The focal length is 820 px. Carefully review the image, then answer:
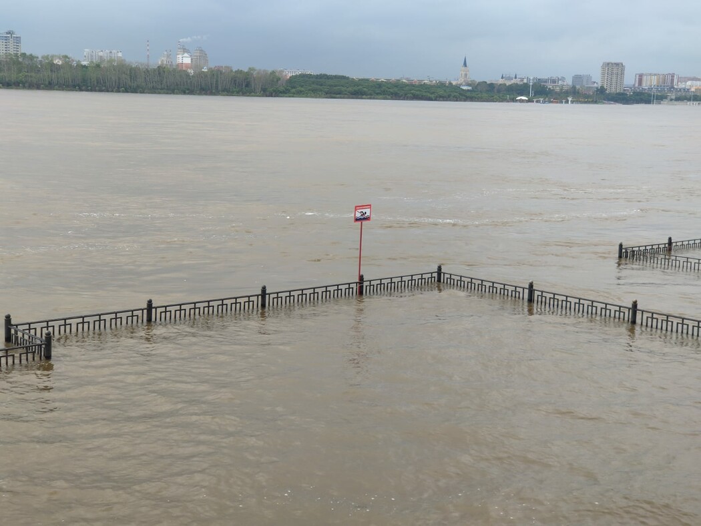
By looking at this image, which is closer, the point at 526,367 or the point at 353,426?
the point at 353,426

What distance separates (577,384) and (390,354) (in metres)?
4.61

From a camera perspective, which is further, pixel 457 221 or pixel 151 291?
pixel 457 221

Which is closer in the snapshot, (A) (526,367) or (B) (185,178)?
(A) (526,367)

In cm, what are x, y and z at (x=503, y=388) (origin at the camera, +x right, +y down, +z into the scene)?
(343, 283, 1842)

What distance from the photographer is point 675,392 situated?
60.6ft

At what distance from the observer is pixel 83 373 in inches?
726

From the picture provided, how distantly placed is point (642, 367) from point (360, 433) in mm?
8155

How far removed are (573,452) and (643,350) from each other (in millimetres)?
7190

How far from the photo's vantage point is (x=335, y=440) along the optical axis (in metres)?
15.5

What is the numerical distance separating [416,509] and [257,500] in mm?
2583

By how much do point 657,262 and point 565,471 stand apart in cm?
2127

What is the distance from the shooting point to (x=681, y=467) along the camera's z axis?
48.4ft

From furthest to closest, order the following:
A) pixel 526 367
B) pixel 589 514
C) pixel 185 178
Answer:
pixel 185 178 → pixel 526 367 → pixel 589 514

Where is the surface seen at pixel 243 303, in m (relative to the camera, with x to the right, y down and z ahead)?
(-3.25, 1.22, 24.81)

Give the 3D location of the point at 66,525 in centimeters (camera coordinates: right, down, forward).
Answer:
(-431, 399, 1243)

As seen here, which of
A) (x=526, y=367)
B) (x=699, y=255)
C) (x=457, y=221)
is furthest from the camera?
(x=457, y=221)

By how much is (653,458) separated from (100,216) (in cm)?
3465

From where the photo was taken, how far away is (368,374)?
19062mm

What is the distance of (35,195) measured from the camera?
164 ft

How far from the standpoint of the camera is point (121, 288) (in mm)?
28359

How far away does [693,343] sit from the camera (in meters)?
22.0

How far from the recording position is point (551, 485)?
552 inches
